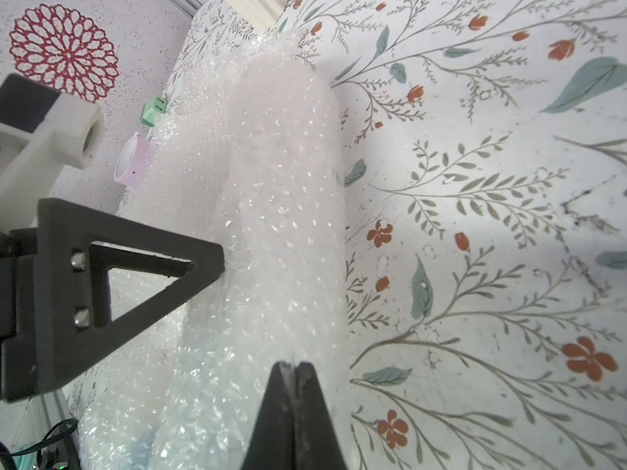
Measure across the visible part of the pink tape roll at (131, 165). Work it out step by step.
Real size ≈ 8.2 cm
Edges: (125, 185), (142, 136)
Size in the image = √((142 − 125)² + (185 − 136)²) = 52 px
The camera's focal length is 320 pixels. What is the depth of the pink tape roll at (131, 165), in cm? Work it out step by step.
Distance = focal length × real size / size in the image = 320 × 8.2 / 52 = 50.5 cm
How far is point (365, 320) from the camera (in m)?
0.191
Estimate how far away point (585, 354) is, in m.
0.124
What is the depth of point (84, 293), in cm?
12.1
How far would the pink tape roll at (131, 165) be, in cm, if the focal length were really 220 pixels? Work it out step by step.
Distance = focal length × real size / size in the image = 220 × 8.2 / 52 = 34.7 cm
